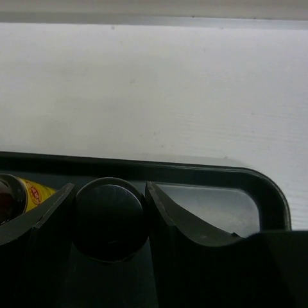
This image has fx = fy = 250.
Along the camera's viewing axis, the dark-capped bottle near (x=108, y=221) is 11.6cm out.
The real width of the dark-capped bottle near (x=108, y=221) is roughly 3.6cm.
